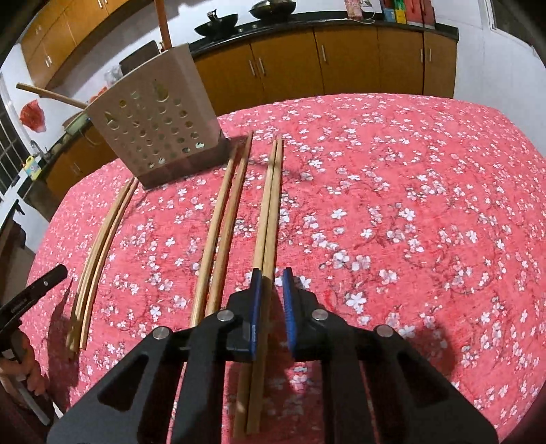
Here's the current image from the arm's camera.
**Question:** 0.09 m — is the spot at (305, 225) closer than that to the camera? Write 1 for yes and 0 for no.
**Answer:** 0

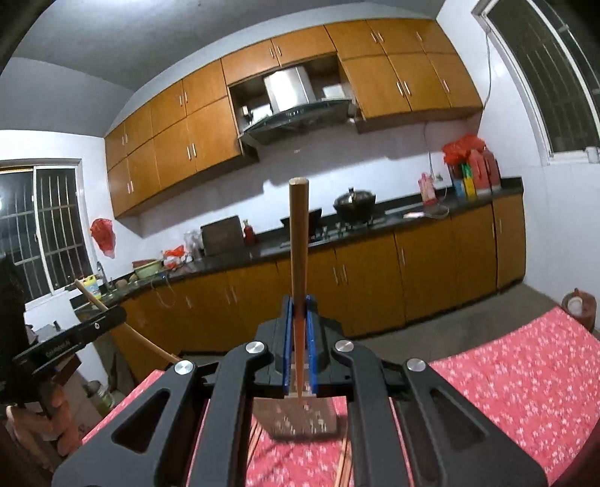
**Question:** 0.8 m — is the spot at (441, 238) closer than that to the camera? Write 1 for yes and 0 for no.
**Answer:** 0

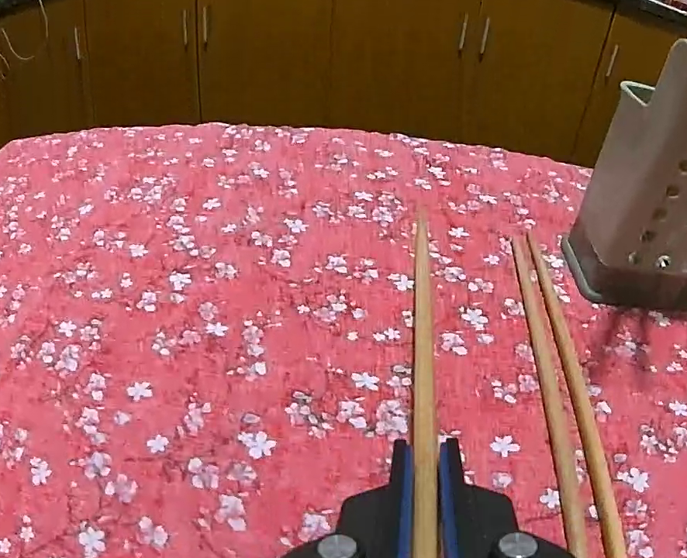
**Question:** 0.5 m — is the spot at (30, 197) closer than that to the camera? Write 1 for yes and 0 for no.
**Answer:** 1

